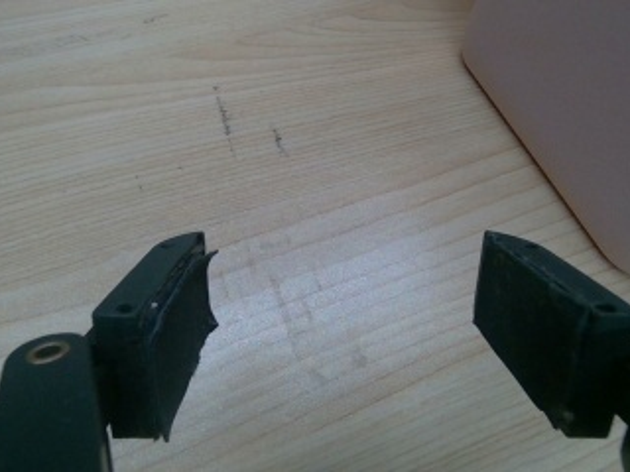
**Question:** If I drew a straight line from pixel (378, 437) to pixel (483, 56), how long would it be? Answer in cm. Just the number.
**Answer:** 17.5

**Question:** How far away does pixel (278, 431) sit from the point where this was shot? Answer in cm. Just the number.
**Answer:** 14.6

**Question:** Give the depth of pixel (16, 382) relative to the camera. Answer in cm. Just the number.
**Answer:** 5.7

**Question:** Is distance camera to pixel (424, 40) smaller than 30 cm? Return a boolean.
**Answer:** True

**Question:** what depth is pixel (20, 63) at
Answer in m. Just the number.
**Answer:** 0.201

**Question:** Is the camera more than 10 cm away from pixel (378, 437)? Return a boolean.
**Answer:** True

